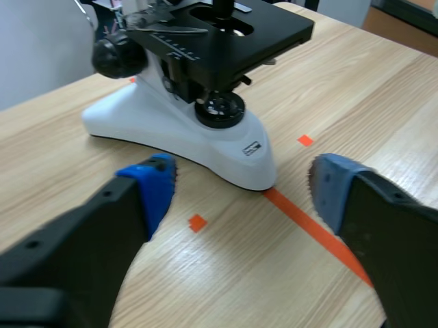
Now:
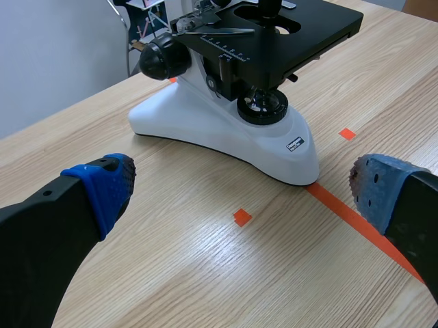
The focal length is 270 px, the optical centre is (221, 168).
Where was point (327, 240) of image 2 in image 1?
[282, 245]
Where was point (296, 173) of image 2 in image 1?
[253, 178]
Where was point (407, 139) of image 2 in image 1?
[361, 146]
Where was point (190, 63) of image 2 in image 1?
[147, 63]
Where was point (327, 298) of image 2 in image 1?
[279, 304]
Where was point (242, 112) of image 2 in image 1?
[199, 115]
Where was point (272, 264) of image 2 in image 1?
[226, 270]
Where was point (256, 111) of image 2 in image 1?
[213, 114]
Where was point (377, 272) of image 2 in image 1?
[329, 277]
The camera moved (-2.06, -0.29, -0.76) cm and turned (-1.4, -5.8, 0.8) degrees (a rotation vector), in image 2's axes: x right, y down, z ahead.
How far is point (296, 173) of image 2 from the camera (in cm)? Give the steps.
In image 1: (253, 178)
Lens distortion: small
With the camera's turn undone = (253, 178) rotated by (1.4, 5.8, -0.8) degrees = (281, 171)
Disparity in x = 281 - 296 = -15 px
Pixels from centre = 281 - 221 = 60 px
Depth = (focal length * move right - pixels from centre * move ahead) / disparity = (270 * (-2.06) - 60 * (-0.76)) / (-15) = (-556.2 - (-45.6)) / (-15) = -510.6 / (-15) = 34.0 cm
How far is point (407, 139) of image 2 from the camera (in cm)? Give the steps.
In image 1: (361, 146)
Lens distortion: small
With the camera's turn undone = (361, 146) rotated by (1.4, 5.8, -0.8) degrees = (398, 136)
Disparity in x = 398 - 407 = -9 px, too small to triangulate
Depth by eye ≈ 39.2 cm
